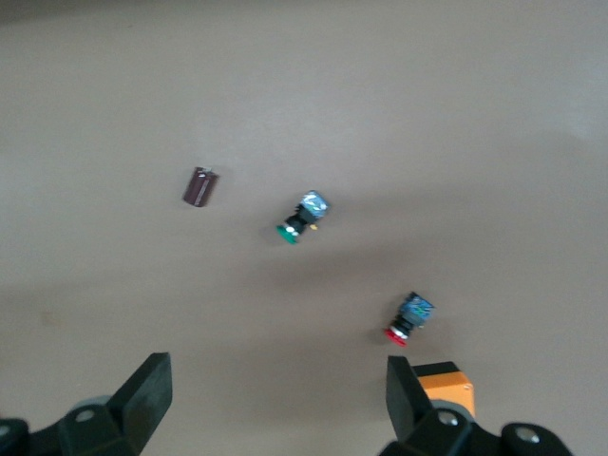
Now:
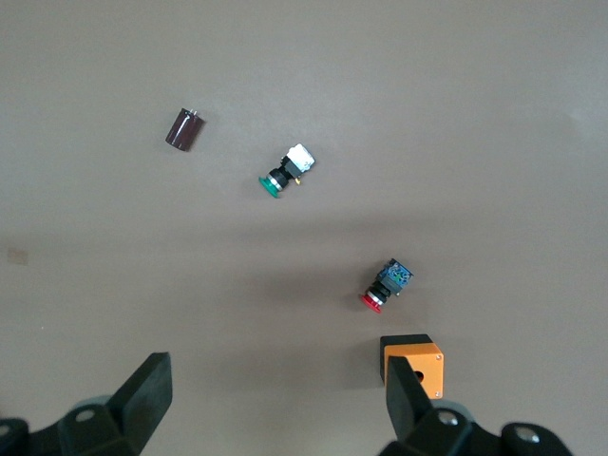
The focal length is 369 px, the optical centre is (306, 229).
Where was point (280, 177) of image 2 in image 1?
[296, 224]
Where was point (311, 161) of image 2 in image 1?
[324, 206]
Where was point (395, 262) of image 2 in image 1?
[416, 296]
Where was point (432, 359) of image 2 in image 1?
[461, 389]
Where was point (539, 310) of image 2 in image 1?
[563, 330]
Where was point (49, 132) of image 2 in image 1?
[71, 199]
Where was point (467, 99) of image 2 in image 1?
[474, 131]
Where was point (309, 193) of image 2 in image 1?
[325, 236]
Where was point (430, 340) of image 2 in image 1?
[457, 368]
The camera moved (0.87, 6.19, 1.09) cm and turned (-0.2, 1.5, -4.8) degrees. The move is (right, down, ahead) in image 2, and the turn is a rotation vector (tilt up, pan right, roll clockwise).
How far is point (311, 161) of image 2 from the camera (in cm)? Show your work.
Match in image 1: (324, 206)
Lens distortion: small
With the camera's turn undone = (324, 206) rotated by (0.2, -1.5, 4.8) degrees = (316, 206)
Shift in y = 206 - 161 = 45 px
Pixels from centre = 206 - 229 = -23 px
Depth = (focal length * move down - pixels from centre * move ahead) / shift = (369 * 6.19 - (-23) * 1.09) / 45 = (2284.11 - (-25.07)) / 45 = 2309.18 / 45 = 51.3 cm
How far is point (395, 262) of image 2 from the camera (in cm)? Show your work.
Match in image 1: (416, 296)
Lens distortion: small
With the camera's turn undone = (416, 296) rotated by (0.2, -1.5, 4.8) degrees = (400, 303)
Shift in y = 303 - 262 = 41 px
Pixels from centre = 303 - 229 = 74 px
Depth = (focal length * move down - pixels from centre * move ahead) / shift = (369 * 6.19 - 74 * 1.09) / 41 = (2284.11 - 80.66) / 41 = 2203.45 / 41 = 53.7 cm
